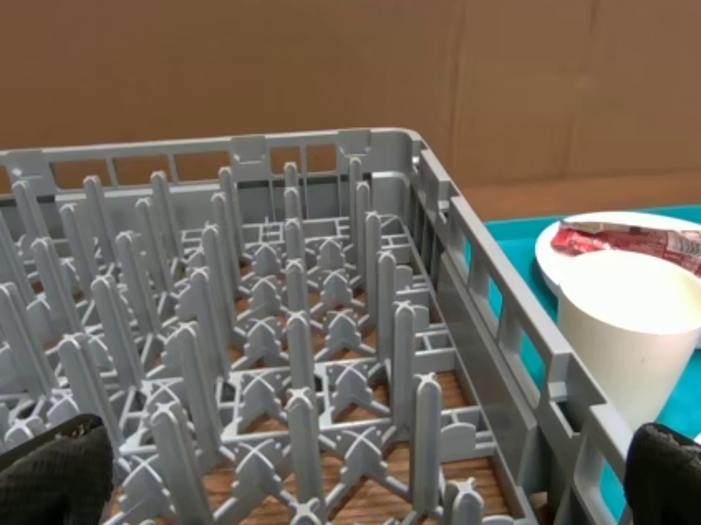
- Find the real distance, not the image one, between the spot at pixel (241, 333) and the spot at pixel (9, 514). Answer in a sentence.
- The estimated distance from the spot at pixel (9, 514) to the spot at pixel (241, 333) is 30.8 cm.
- Distance of the spot at pixel (418, 461) relative to the spot at pixel (149, 123)? Answer in a sentence.
- The estimated distance from the spot at pixel (418, 461) to the spot at pixel (149, 123) is 47.7 cm.
- Given the spot at pixel (149, 123) and the spot at pixel (396, 163), return the one closer to the camera. Answer in a sentence.
- Between the spot at pixel (149, 123) and the spot at pixel (396, 163), the one that comes first in depth is the spot at pixel (396, 163).
- please estimate depth for the spot at pixel (241, 333)
Answer in a sentence.
- In this image, the depth of the spot at pixel (241, 333) is roughly 37.7 cm.
- distance the spot at pixel (693, 35) and the spot at pixel (396, 163)
Answer in a sentence.
- Between the spot at pixel (693, 35) and the spot at pixel (396, 163), the distance is 37.7 cm.
- Give the depth of the spot at pixel (693, 35) relative to the camera. Answer in a sentence.
- The depth of the spot at pixel (693, 35) is 56.8 cm.
- is the spot at pixel (9, 514) closer than 4.5 cm to the camera
- no
